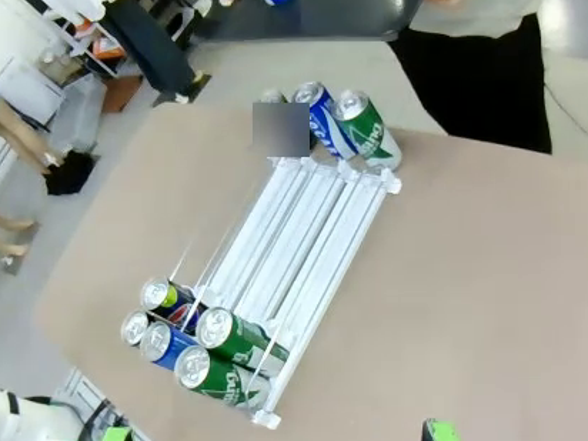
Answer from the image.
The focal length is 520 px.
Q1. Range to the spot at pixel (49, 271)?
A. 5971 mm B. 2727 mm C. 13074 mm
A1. B

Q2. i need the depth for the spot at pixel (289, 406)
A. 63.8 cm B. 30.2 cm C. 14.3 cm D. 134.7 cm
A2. A

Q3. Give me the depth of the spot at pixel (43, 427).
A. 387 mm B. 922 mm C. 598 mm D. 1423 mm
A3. B

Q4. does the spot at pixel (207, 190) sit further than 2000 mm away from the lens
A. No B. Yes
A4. A

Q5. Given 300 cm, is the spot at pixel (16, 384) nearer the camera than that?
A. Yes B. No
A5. A

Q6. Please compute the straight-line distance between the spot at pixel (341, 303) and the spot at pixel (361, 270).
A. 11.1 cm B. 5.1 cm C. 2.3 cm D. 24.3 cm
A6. B

